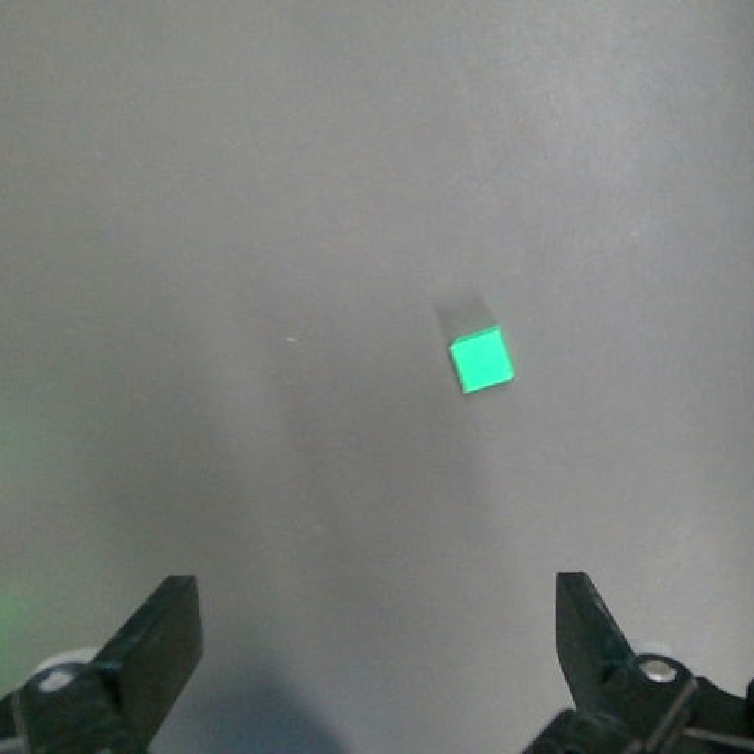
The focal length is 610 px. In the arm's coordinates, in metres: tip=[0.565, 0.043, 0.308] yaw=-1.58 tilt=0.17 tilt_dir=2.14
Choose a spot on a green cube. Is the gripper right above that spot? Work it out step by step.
Green cube: at (479, 358)
Where the gripper would land: (463, 391)
Gap right in the image ≈ 0.014 m
Gap up in the image ≈ 0.028 m
Image right, in the arm's axes = (cos(yaw), sin(yaw)) = (cos(-1.58), sin(-1.58)) = (-0.009, -1.000)
Image up, in the arm's axes = (-sin(yaw), cos(yaw)) = (1.000, -0.009)
Move = gap right · image right + gap up · image up = 0.014 · (-0.009, -1.000) + 0.028 · (1.000, -0.009) = (0.028, -0.014) m
New position = tip + move = (0.565, 0.043) + (0.028, -0.014) = (0.593, 0.029) m
Length of the move = √(0.028² + (-0.014)²) = 0.031 m
Lined up (within 0.02 m)? 0.031 ≥ 0.02, so no
